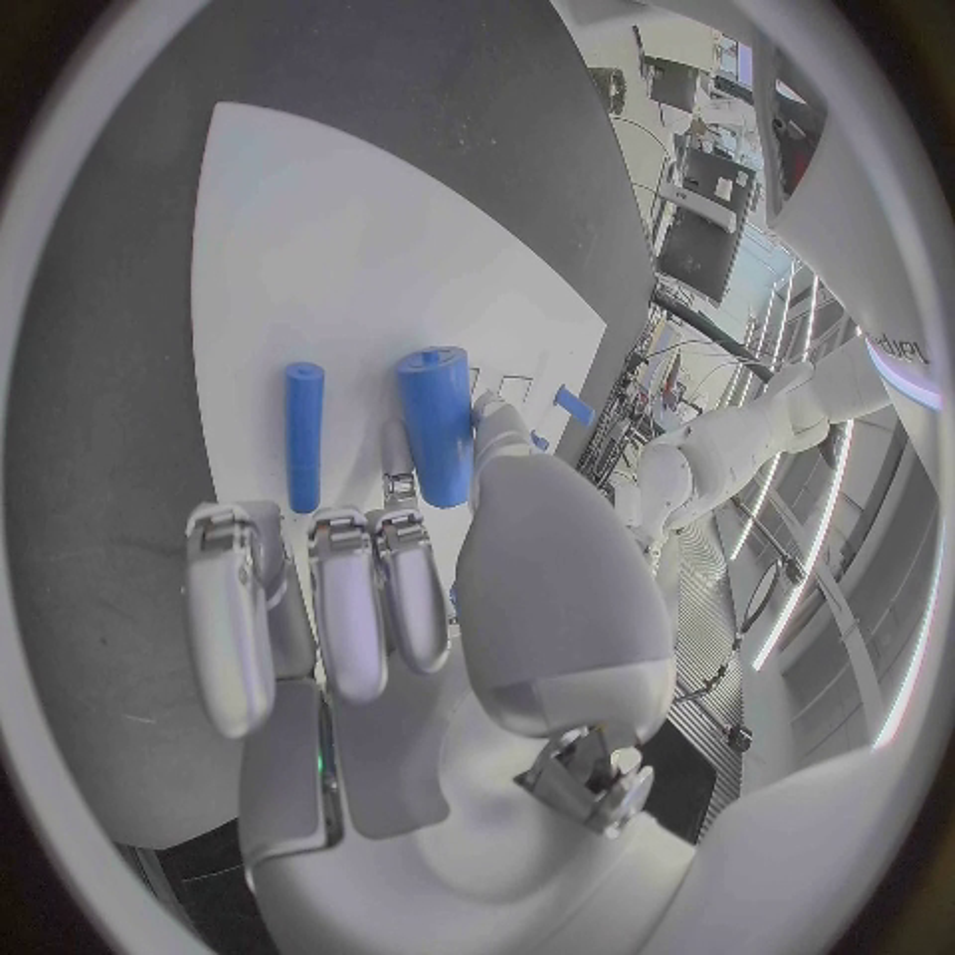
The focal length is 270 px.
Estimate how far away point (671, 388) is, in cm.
79.1
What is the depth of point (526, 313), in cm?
17.4
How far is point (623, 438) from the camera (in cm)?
67.1
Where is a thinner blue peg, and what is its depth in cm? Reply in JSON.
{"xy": [303, 436], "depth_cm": 8.7}
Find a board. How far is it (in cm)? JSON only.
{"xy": [341, 239], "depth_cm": 7.6}
